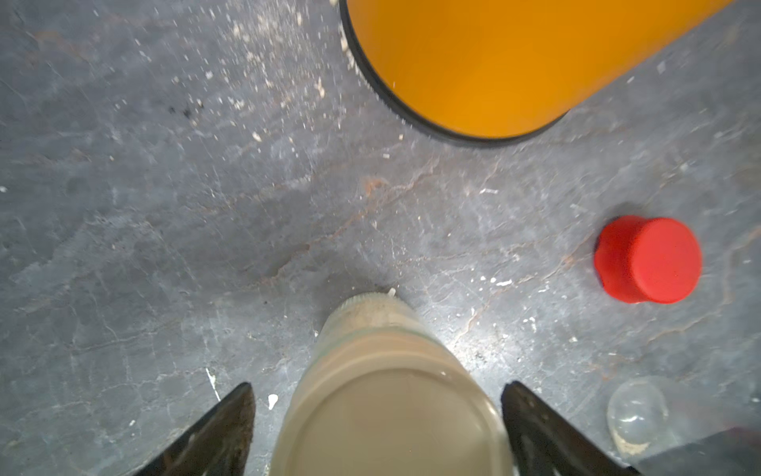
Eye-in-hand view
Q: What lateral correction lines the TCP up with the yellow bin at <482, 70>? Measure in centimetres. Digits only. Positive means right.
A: 5.7
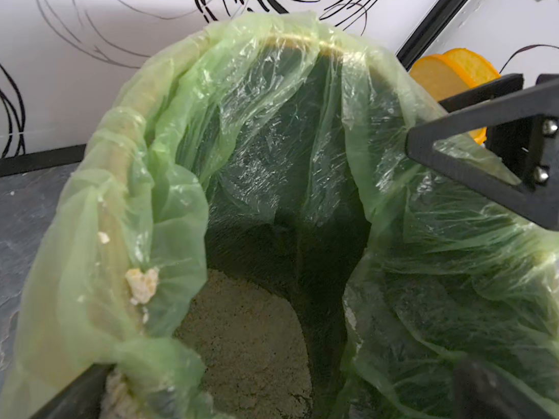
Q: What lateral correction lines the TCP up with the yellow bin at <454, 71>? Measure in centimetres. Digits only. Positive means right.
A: 17.0
